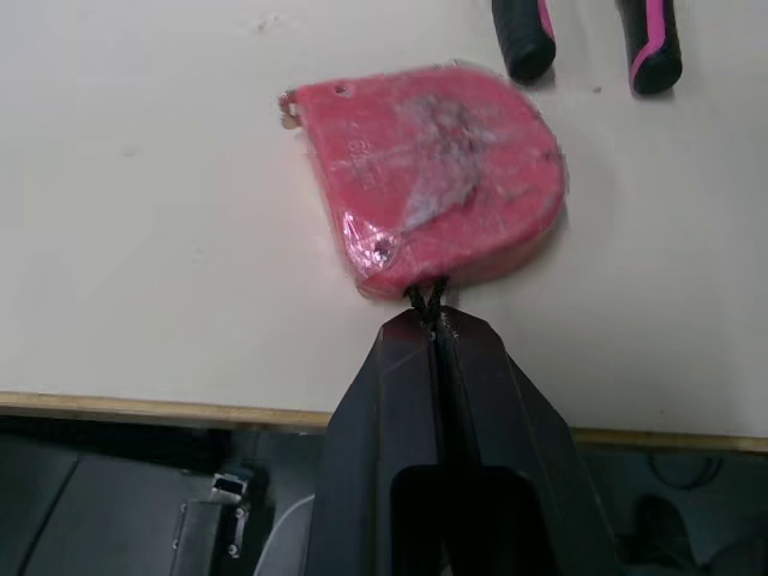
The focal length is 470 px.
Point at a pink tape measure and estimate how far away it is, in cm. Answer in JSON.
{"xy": [432, 168], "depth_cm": 10.3}
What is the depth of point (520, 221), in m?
0.101
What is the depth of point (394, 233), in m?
0.098
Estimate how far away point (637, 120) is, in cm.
13.3
